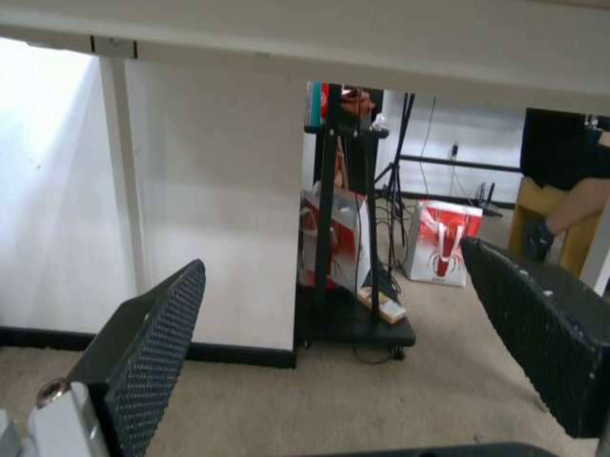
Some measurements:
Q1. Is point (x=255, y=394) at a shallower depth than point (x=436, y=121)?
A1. Yes

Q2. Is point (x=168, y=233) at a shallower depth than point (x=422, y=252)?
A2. Yes

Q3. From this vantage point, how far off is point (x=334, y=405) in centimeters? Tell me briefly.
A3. Depth: 89.1 cm.

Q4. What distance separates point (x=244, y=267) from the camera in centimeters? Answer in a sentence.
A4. It's roughly 90.3 cm from the lens.

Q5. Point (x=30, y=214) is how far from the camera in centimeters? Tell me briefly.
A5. 84.6 cm.

